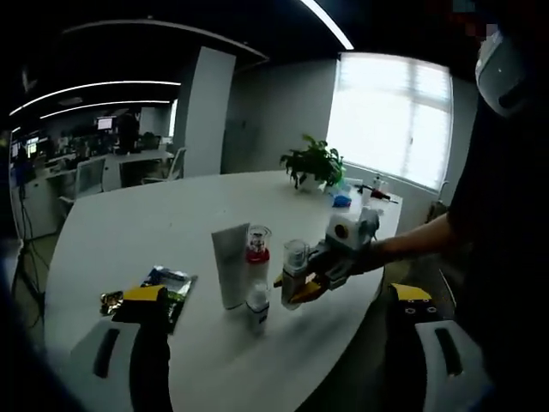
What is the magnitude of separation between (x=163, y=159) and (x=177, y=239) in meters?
2.078

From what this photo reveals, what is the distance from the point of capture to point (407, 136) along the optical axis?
5.833ft

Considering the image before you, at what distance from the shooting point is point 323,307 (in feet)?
1.080

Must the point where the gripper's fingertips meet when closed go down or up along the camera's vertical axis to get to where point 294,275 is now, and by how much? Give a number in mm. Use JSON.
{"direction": "down", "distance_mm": 41}

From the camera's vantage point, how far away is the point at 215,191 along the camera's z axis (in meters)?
0.911

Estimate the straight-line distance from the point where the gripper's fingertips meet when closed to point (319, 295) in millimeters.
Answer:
157

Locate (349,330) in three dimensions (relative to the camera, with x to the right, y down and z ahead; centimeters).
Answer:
(13.9, 24.2, 27.1)

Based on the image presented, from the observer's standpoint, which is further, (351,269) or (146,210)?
(146,210)

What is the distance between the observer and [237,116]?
11.542 ft

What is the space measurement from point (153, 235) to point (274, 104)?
10.230 ft

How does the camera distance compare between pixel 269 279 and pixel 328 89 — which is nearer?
pixel 269 279

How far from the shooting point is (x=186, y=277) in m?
0.346

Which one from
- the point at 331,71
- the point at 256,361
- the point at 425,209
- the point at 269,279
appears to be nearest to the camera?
the point at 256,361

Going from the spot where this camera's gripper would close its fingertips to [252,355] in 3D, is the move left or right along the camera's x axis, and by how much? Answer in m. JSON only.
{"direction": "left", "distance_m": 0.038}

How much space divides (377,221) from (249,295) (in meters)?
0.233

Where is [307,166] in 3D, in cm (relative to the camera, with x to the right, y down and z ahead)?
(17.6, -23.1, 105.5)

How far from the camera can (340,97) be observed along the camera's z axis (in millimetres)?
2233

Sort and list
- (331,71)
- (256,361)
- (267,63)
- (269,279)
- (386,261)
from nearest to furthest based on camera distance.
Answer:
(256,361) < (386,261) < (269,279) < (331,71) < (267,63)

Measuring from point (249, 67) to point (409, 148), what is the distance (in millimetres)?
3497

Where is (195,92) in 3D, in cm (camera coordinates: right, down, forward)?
(-133.2, -182.7, 228.4)

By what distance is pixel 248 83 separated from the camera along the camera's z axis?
10.426ft

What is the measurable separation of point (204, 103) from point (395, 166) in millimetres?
3049

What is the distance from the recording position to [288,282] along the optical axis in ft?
0.778

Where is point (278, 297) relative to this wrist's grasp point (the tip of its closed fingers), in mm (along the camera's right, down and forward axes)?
(3, 142, 225)

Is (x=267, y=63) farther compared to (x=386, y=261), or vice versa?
(x=267, y=63)

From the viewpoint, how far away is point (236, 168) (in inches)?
149.83

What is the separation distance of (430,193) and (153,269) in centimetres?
259.9
